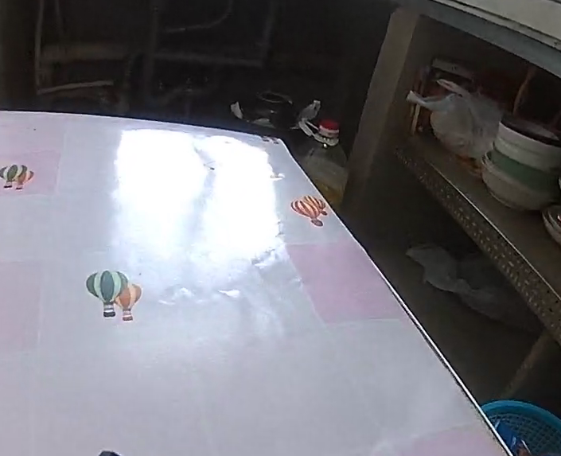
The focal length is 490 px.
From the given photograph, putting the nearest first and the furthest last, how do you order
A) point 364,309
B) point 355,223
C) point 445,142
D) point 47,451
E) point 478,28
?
point 47,451 < point 364,309 < point 478,28 < point 445,142 < point 355,223

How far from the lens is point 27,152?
46.7 centimetres

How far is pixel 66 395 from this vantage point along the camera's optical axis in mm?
235

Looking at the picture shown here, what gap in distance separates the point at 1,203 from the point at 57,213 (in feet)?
0.195

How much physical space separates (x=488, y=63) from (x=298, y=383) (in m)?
1.024

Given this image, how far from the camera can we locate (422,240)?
4.215 ft

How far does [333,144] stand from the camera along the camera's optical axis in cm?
110.9

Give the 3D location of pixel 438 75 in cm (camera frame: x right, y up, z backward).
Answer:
(34.1, 35.5, -103.0)

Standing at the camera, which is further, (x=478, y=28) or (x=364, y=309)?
(x=478, y=28)

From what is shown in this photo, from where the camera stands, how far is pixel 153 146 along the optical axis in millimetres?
521

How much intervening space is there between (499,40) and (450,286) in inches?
25.37

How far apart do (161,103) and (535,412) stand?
1.310m

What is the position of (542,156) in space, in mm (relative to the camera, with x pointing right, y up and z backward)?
(463, 147, -793)

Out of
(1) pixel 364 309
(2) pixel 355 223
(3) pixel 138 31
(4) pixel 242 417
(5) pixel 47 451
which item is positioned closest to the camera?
(5) pixel 47 451

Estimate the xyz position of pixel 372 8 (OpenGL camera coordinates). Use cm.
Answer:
(25.3, 66.7, -135.0)

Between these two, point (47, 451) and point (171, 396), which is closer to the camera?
point (47, 451)

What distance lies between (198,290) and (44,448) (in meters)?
0.153

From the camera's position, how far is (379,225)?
1.232m

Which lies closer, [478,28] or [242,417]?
[242,417]

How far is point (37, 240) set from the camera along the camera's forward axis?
346 mm

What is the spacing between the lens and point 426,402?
27.7 cm

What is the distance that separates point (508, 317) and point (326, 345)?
93.7 centimetres

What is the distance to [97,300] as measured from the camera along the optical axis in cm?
30.3
